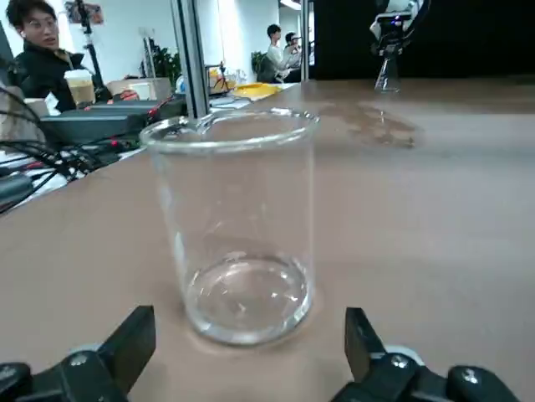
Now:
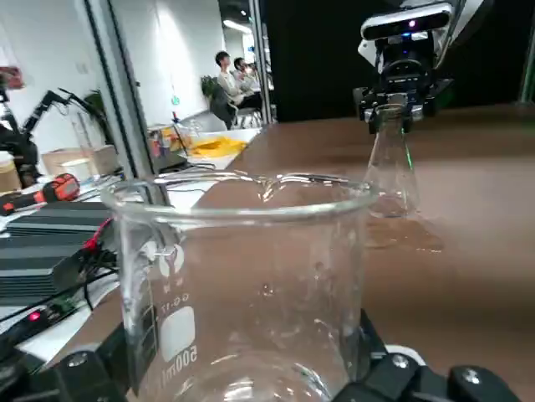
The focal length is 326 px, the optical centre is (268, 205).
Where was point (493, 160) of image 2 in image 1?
[492, 100]
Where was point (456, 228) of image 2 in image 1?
[429, 125]
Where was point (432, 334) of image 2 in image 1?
[376, 156]
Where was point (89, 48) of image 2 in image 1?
out of view
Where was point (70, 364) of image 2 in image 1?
on the gripper
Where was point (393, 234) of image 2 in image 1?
[377, 126]
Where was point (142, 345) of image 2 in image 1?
on the gripper
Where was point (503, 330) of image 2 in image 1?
[426, 156]
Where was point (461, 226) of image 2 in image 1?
[434, 125]
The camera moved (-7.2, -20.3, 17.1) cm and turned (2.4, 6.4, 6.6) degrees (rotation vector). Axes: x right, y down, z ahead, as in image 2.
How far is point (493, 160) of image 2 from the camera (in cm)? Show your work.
Match in image 1: (492, 100)
Lens distortion: small
Without the rotation = (492, 100) rotated by (-2.4, -6.4, -6.6) degrees = (428, 100)
Parallax in x = 428 - 493 = -65 px
Pixels from centre = 428 - 268 = 160 px
Depth = (focal length × move right - pixels from centre × move ahead) / parallax = (326 × (-7.2) - 160 × 17.1) / (-65) = (-2347.2 - 2736) / (-65) = -5083.2 / (-65) = 78.2 cm
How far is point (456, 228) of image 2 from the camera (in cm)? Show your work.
Match in image 1: (429, 125)
Lens distortion: small
Without the rotation = (429, 125) rotated by (-2.4, -6.4, -6.6) degrees = (376, 128)
Parallax in y = 128 - 228 = -100 px
Pixels from centre = 128 - 205 = -77 px
Depth = (focal length × move down - pixels from centre × move ahead) / parallax = (326 × (-20.3) - (-77) × 17.1) / (-100) = (-6617.8 - (-1316.7)) / (-100) = -5301.1 / (-100) = 53.0 cm
